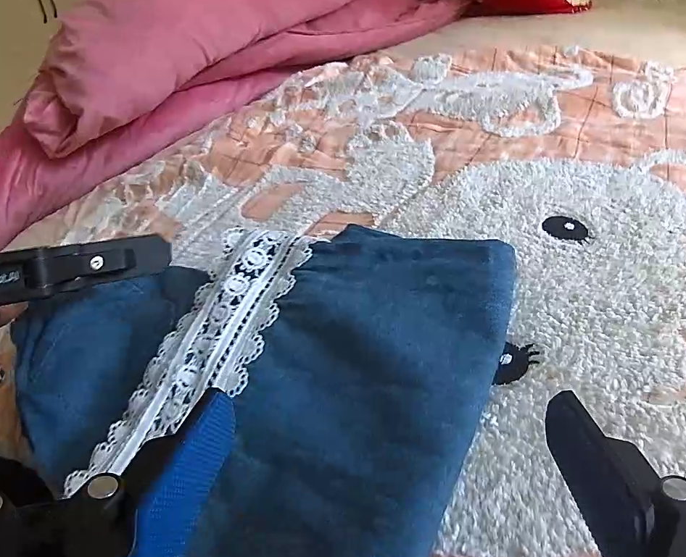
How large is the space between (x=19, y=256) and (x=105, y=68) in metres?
0.493

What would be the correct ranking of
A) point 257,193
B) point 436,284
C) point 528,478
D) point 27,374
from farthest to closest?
point 257,193 → point 27,374 → point 436,284 → point 528,478

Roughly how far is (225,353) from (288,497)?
84mm

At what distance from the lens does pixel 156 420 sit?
0.208m

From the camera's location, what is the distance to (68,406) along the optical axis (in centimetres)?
24.3

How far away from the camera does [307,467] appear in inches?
6.82

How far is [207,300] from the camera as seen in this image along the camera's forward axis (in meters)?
0.248

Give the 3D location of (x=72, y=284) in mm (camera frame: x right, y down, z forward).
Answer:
(-112, 2, 159)

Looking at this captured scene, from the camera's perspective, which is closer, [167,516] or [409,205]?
[167,516]

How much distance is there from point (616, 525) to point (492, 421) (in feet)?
0.376

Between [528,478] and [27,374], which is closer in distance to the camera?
[528,478]

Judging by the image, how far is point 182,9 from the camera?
517 millimetres

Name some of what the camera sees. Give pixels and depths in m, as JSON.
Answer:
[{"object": "blue denim pants", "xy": [336, 395], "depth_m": 0.191}, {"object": "pink duvet", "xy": [220, 19], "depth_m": 0.556}]

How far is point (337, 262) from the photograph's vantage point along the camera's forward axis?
24.0 centimetres

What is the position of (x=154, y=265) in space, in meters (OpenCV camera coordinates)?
(-0.087, -0.006, 0.193)

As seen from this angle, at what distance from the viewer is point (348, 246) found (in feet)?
0.810

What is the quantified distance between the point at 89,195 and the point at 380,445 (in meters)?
0.633

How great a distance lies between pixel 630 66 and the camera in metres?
0.446
